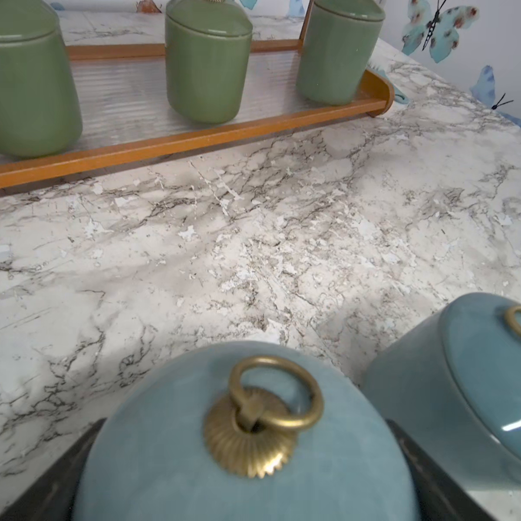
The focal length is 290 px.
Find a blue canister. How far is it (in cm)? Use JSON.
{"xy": [245, 433], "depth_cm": 6.6}
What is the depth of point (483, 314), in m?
0.128
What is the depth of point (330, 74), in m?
0.332
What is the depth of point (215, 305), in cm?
19.8
